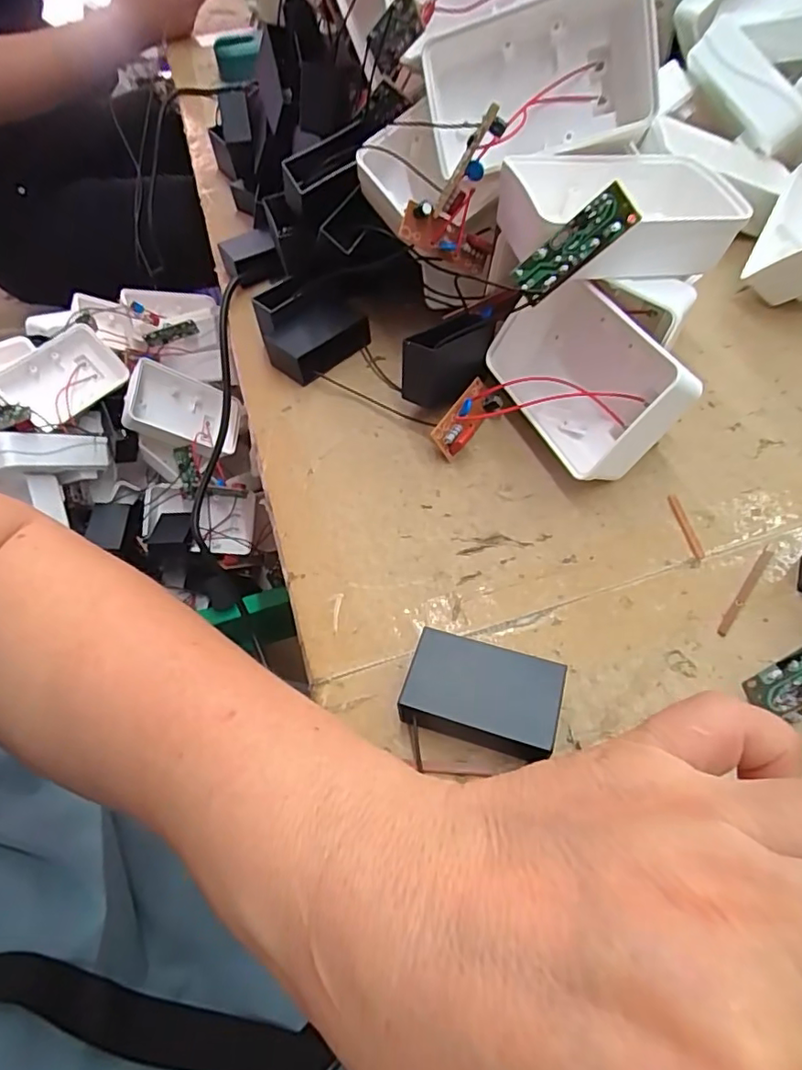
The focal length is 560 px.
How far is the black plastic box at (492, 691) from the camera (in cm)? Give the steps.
Edge pixels: (397, 699), (562, 699)
Real size ~ 5.4 cm
Size in pixels = 562 - 397 = 165 px
Depth = focal length * real size / size in pixels = 560 * 5.4 / 165 = 18.3 cm
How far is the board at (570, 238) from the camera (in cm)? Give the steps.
Edge pixels: (517, 291), (629, 199)
Real size ~ 5.3 cm
Size in pixels = sqrt((629 - 517)**2 + (291 - 199)**2) = 145 px
Depth = focal length * real size / size in pixels = 560 * 5.3 / 145 = 20.5 cm
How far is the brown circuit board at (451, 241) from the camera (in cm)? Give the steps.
Edge pixels: (402, 218), (491, 253)
Real size ~ 4.4 cm
Size in pixels = sqrt((491 - 402)**2 + (253 - 218)**2) = 96 px
Depth = focal length * real size / size in pixels = 560 * 4.4 / 96 = 25.7 cm
